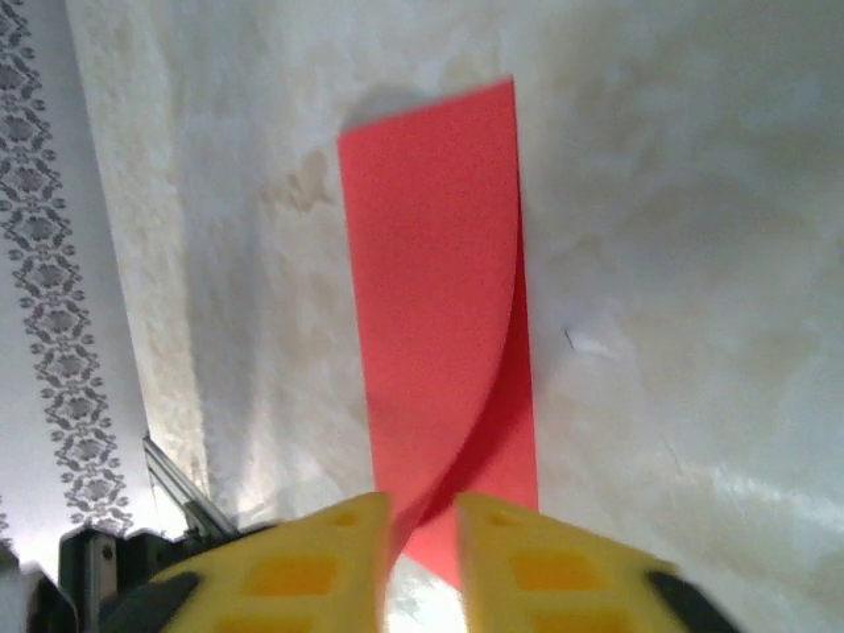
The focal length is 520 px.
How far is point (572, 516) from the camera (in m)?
0.17
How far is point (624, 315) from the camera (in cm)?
14.0
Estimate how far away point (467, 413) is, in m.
0.20
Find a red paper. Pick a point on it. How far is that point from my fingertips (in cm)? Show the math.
Where the fingertips would meet: pixel (425, 518), depth ≈ 9.3 cm
Red paper: pixel (431, 172), depth ≈ 18.6 cm
Ahead = object depth - fingertip depth = 18.6 - 9.3 = 9.3 cm
Right of the fingertips ≈ 0.3 cm
Down from the fingertips ≈ -8.9 cm
Straight-line distance = √(ahead² + right² + down²) = √(9.3² + 0.3² + (-8.9)²) = 12.9 cm
